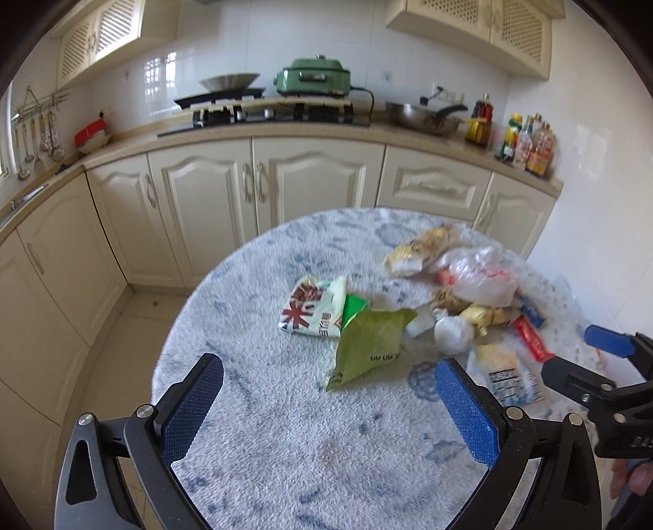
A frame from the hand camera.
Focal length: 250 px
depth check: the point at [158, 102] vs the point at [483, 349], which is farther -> point at [158, 102]
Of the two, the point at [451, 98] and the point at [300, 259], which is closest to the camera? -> point at [300, 259]
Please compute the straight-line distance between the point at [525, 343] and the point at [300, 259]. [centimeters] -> 28.6
